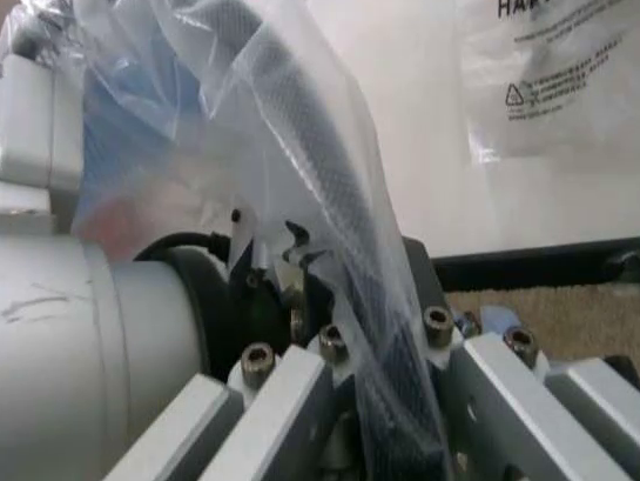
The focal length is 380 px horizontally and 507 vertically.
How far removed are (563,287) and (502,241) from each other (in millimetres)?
87

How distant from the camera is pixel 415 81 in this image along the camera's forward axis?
0.465m

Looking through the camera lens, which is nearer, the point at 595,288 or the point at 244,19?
the point at 244,19

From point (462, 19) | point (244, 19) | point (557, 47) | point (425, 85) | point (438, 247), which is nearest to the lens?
point (244, 19)

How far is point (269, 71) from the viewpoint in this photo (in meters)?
0.108

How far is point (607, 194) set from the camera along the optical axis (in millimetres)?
459

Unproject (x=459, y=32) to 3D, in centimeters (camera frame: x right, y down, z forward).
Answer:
(15.2, -16.9, 41.0)

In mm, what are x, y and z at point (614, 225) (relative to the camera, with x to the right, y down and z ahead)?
(368, -14, 476)

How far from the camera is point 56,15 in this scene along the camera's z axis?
137 millimetres

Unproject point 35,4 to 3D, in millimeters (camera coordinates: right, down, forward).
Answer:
(-106, -66, 137)

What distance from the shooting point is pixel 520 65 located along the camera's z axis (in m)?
0.363

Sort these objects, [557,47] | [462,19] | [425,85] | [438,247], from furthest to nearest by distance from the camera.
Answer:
[438,247] > [425,85] > [462,19] > [557,47]

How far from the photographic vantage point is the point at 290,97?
4.27 inches

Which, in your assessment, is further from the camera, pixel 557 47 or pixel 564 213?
pixel 564 213

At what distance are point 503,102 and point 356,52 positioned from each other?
0.178 m

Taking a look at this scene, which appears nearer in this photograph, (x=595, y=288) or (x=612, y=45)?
(x=612, y=45)

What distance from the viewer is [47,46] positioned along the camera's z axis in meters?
0.141

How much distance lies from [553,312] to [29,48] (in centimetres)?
55.9

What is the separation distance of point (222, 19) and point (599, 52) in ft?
1.214

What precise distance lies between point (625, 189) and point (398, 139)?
26.8 cm

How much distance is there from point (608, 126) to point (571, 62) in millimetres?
101

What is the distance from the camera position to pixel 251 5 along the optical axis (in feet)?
0.363

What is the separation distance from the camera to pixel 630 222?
0.469m
